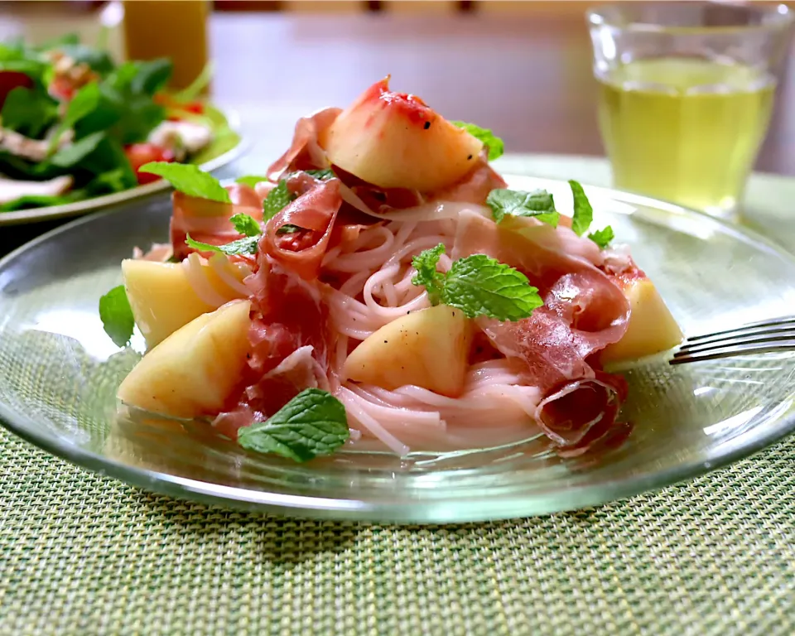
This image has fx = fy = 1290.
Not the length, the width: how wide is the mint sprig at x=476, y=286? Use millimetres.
21 millimetres
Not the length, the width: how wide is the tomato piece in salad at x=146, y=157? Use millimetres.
24 millimetres
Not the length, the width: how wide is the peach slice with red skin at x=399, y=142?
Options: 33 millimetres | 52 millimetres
33 millimetres
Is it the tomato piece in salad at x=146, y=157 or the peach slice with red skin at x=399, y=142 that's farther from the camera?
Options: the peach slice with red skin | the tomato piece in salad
the tomato piece in salad
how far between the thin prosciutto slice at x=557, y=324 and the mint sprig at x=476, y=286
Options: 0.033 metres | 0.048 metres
0.033 metres
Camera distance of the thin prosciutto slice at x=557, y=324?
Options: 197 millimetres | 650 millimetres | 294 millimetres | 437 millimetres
437 millimetres
